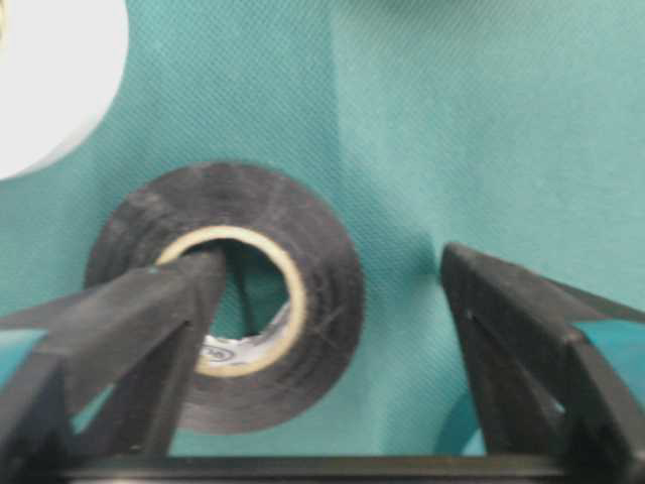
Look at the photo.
**Question:** how far away is point 514,97 from the camera in this shot
Roughly is fine.
**Answer:** ~16 cm.

**Question:** Please tell me the depth of point 339,296 as seen from the camera. Roughly is fine.
**Answer:** ~15 cm.

**Question:** Depth to point 232,363, please. Roughly is fine.
**Answer:** ~15 cm.

**Question:** Tell me the distance between the camera and point 109,175. Roughly is fine.
**Answer:** ~16 cm.

**Question:** How far back from the lens is point 480,451? Roughly is fine.
**Answer:** ~16 cm.

